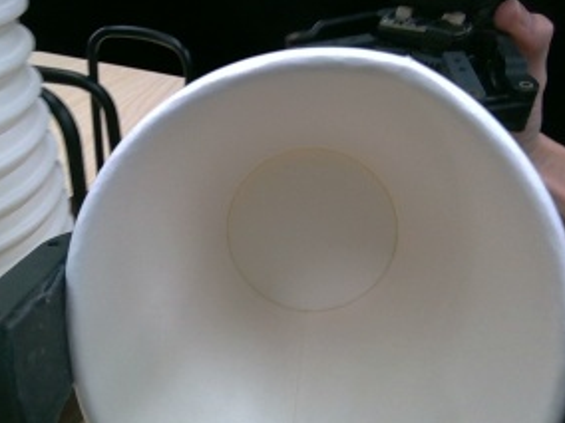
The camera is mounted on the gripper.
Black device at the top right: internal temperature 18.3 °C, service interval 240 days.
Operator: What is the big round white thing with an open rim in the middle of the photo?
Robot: It is an empty paper cup, seen from its open end.
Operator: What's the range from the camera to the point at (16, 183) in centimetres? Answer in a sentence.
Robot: The point at (16, 183) has a depth from the camera of 12.4 cm.
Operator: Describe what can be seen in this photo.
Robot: The view looks straight into an empty white paper cup that fills most of the frame. A ribbed white stack and some bent black bars are at the left, on or near a light wooden surface. At the top right, a hand is next to a black mechanical device against a dark background.
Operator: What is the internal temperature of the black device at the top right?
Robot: Its internal temperature is 18.3 °C.
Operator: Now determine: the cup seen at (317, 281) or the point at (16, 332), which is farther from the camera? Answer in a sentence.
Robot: Given the cup seen at (317, 281) and the point at (16, 332), the farther one from the lens is the cup seen at (317, 281).
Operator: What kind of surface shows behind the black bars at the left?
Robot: A light wooden surface
